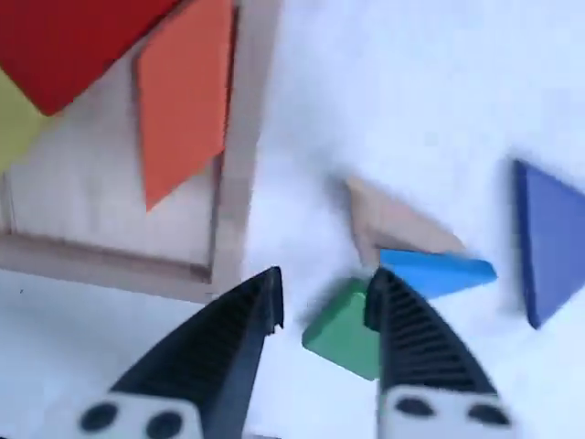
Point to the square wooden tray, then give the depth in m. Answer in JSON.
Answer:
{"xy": [242, 137], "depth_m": 0.125}

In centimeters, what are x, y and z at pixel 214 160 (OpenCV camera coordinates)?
(-2.8, -1.9, 13.1)

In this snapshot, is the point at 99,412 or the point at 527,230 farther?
the point at 527,230

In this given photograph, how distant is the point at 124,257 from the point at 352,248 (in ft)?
0.273

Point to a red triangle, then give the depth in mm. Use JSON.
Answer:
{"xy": [74, 37], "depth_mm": 109}

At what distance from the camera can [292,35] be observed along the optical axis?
11.4 centimetres

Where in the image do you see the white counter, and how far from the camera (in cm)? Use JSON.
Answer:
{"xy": [411, 91], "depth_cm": 12.0}

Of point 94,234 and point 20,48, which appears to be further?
point 94,234

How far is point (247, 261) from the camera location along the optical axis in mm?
152

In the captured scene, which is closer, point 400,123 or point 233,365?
point 233,365

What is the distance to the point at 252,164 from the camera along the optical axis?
0.129m

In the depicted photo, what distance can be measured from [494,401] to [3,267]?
0.168 meters

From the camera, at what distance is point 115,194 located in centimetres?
14.0

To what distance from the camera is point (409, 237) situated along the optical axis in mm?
139

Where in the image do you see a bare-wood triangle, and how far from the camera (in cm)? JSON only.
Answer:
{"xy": [393, 224], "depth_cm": 13.7}

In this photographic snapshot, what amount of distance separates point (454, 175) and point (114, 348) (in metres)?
0.152

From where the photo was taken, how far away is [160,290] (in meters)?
0.154

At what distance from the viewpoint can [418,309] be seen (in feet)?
0.343

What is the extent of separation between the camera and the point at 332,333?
6.03 inches

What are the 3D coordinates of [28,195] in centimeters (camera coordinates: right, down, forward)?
(-9.3, -0.8, 14.0)

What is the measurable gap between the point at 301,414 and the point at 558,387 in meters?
0.113
